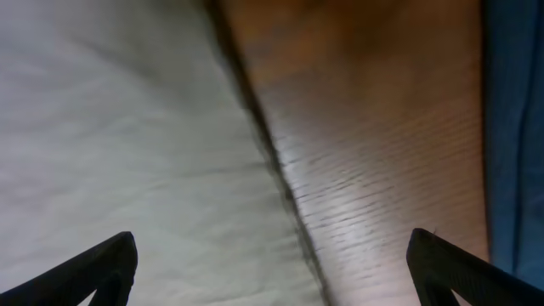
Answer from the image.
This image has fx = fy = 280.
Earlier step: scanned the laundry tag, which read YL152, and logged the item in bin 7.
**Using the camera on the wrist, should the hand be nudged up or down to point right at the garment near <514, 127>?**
Up

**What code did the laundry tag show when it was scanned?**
YL152

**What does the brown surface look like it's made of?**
It looks like it's made of wood.

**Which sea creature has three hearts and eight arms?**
an octopus

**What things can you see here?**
pale cloth, brown wooden-looking surface, dark blue fabric, black gripper tips

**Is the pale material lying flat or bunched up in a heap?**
It is lying mostly flat, with a few slight wrinkles.

